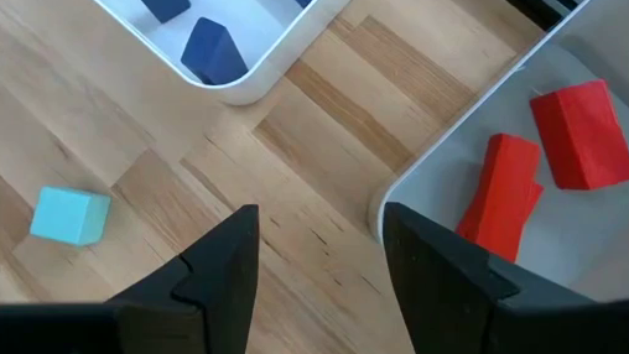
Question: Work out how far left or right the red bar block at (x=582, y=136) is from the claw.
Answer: Right: 16.0 centimeters.

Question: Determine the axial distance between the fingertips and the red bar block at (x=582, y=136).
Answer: 12.4 centimeters.

